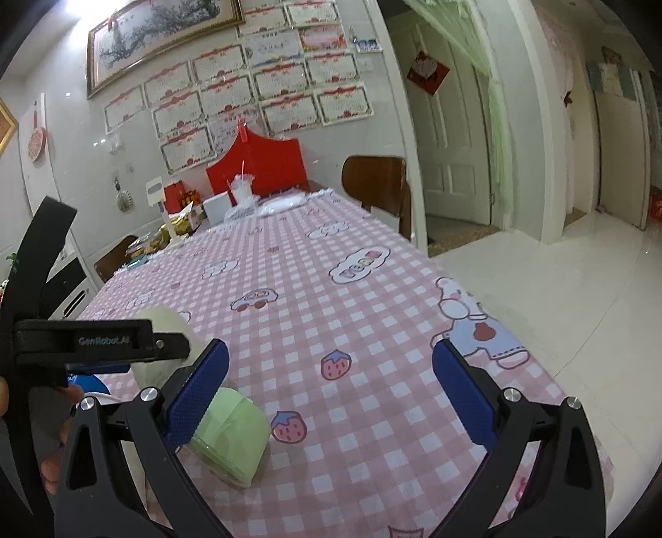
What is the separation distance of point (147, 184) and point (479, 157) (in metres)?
2.13

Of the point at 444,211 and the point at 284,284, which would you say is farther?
the point at 444,211

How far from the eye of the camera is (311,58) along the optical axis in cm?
95.8

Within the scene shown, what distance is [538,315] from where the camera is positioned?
0.99 metres

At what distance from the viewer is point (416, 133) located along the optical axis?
195.7 cm

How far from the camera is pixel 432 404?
0.495 feet

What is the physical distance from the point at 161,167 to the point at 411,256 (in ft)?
4.21

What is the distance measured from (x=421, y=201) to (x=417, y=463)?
154.4cm

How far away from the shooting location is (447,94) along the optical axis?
1.51m

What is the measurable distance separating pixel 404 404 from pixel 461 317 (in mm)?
103

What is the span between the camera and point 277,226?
581 mm

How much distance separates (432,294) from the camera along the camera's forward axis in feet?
0.82

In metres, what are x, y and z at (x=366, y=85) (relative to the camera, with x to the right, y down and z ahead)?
(0.195, -0.975, 1.079)

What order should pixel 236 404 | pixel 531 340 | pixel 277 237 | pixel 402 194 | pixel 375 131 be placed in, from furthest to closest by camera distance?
pixel 375 131
pixel 531 340
pixel 402 194
pixel 277 237
pixel 236 404

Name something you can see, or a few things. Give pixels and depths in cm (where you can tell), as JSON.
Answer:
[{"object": "cup", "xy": [165, 326]}, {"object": "green tape roll", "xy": [232, 438], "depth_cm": 11.3}]

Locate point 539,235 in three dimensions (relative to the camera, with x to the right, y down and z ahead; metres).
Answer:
(1.636, -0.274, 1.476)

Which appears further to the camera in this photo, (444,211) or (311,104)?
(444,211)

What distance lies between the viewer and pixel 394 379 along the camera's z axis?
0.587 feet
